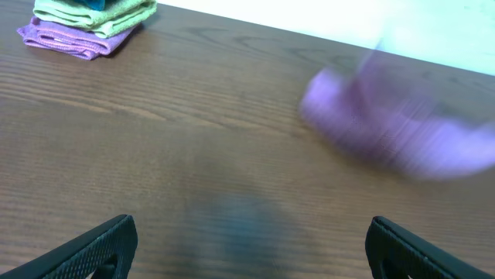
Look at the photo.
Where does the lime-green cloth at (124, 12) sit laterally compared with the fingertips? Give it in centimeters.

left 19.3 cm

By how much should the gripper move forward to bring its tips level with the lime-green cloth? Give it in centimeters.

36.1 cm

